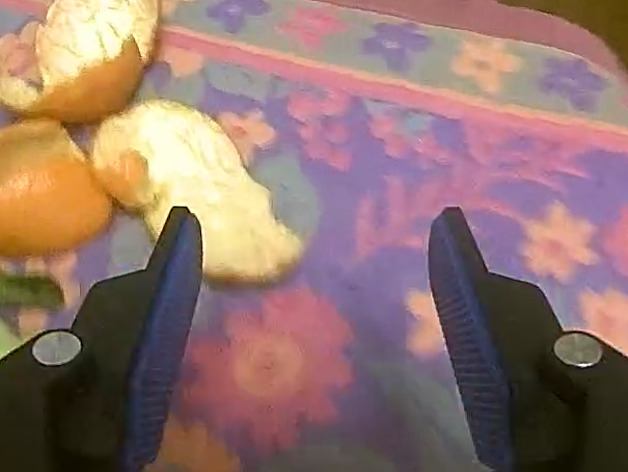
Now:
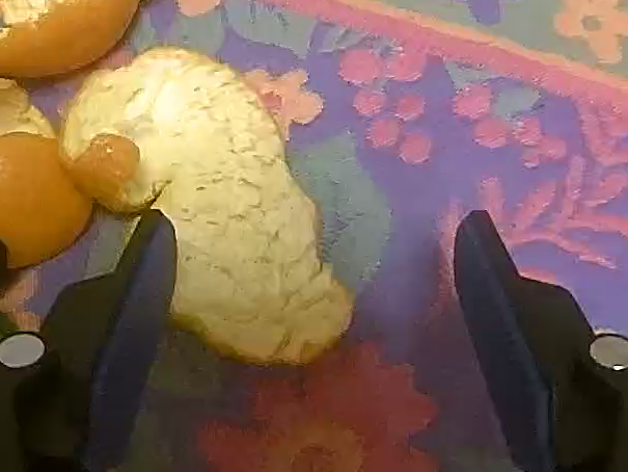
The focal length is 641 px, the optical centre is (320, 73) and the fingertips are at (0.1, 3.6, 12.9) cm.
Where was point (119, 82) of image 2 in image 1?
[127, 123]
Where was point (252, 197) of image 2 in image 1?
[222, 193]
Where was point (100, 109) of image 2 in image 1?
[115, 142]
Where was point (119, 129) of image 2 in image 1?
[131, 153]
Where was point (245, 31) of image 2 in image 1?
[220, 86]
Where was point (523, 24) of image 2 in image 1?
[426, 68]
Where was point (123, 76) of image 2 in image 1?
[129, 119]
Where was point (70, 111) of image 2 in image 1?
[94, 144]
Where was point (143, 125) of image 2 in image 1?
[146, 150]
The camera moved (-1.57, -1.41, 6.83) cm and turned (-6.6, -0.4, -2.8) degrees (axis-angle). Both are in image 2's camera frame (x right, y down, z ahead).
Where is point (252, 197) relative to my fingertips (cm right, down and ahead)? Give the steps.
Match in image 1: (222, 193)
Lens distortion: small
With the camera's turn undone = (222, 193) rotated by (6.6, 0.4, 2.8) degrees = (224, 113)
Disparity in y = 113 - 197 = -84 px
Pixels from centre = 113 - 73 = 40 px
Depth = (focal length * move down - pixels from centre * move ahead) / disparity = (641 * (-1.41) - 40 * 6.83) / (-84) = (-903.81 - 273.2) / (-84) = -1177.01 / (-84) = 14.0 cm
Right of the camera = (x - centre x) * depth / focal length = (252 - 320) * 14.0 / 641 = -1.5 cm
Down from the camera = (y - centre y) * depth / focal length = (197 - 73) * 14.0 / 641 = 2.7 cm
Offset = (right, down, depth) - fingertips = (-1.5, 2.7, 14.0) - (0.1, 3.6, 12.9) = (-1.6, -0.9, 1.1) cm
Between the fingers? maybe
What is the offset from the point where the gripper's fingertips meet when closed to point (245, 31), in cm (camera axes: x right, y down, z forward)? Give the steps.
Match in image 1: (220, 86)
Lens distortion: small
With the camera's turn undone = (220, 86) rotated by (6.6, 0.4, 2.8) degrees = (225, 7)
Disparity in y = 7 - 31 = -24 px
Pixels from centre = 7 - 73 = -66 px
Depth = (focal length * move down - pixels from centre * move ahead) / disparity = (641 * (-1.41) - (-66) * 6.83) / (-24) = (-903.81 - (-450.78)) / (-24) = -453.03 / (-24) = 18.9 cm
Right of the camera = (x - centre x) * depth / focal length = (245 - 320) * 18.9 / 641 = -2.2 cm
Down from the camera = (y - centre y) * depth / focal length = (31 - 73) * 18.9 / 641 = -1.2 cm
Offset = (right, down, depth) - fingertips = (-2.2, -1.2, 18.9) - (0.1, 3.6, 12.9) = (-2.3, -4.8, 6.0) cm
Between the fingers? no
